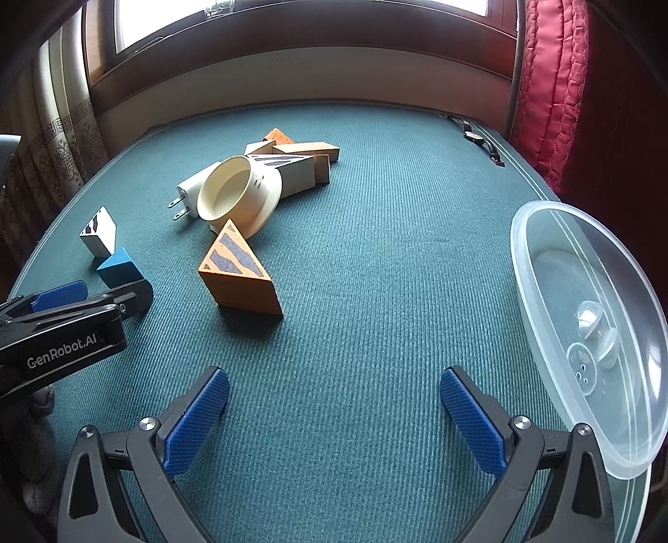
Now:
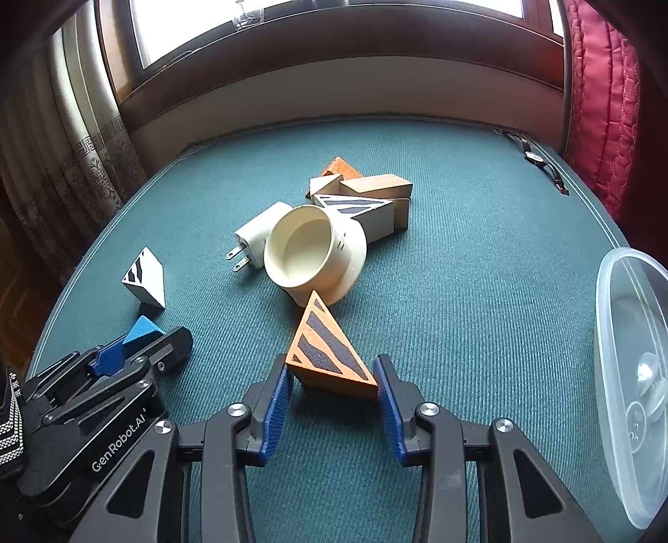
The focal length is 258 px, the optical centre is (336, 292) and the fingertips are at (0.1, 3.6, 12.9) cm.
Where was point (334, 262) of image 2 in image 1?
[251, 198]
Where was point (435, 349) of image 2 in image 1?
[340, 272]
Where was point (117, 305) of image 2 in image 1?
[72, 265]
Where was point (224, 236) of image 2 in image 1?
[171, 197]
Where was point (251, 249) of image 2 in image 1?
[189, 200]
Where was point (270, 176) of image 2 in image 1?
[217, 149]
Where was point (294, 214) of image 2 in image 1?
[225, 165]
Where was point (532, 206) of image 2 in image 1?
[460, 170]
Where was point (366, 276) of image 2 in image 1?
[284, 218]
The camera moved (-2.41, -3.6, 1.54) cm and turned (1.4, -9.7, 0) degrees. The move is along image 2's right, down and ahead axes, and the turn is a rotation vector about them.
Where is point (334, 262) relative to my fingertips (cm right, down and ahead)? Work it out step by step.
Same point in image 1: (251, 198)
Lens distortion: too large to triangulate
Depth by eye ≈ 12.6 cm
Right of the camera = (x − centre x) × depth / focal length = (334 − 336) × 12.6 / 258 = -0.1 cm
Down from the camera = (y − centre y) × depth / focal length = (262 − 292) × 12.6 / 258 = -1.5 cm
Offset = (right, down, depth) − fingertips = (-0.1, -1.5, 12.6) − (0.1, 3.6, 12.9) = (-0.2, -5.1, -0.3) cm
Between the fingers? no
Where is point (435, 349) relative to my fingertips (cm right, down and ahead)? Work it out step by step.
Same point in image 1: (340, 272)
Lens distortion: small
With the camera's turn undone = (340, 272) rotated by (-1.4, 9.7, 0) degrees = (384, 278)
Shift in y = 278 − 349 = -71 px
Pixels from centre = 278 − 292 = -14 px
Depth = (focal length × move down − pixels from centre × move ahead) / shift = (258 × (-3.6) − (-14) × 1.54) / (-71) = (-928.8 − (-21.56)) / (-71) = -907.24 / (-71) = 12.8 cm
Right of the camera ≈ 5.3 cm
Down from the camera ≈ 3.0 cm
Offset = (right, down, depth) − fingertips = (5.3, 3.0, 12.8) − (0.1, 3.6, 12.9) = (5.2, -0.6, -0.1) cm
Between the fingers? no
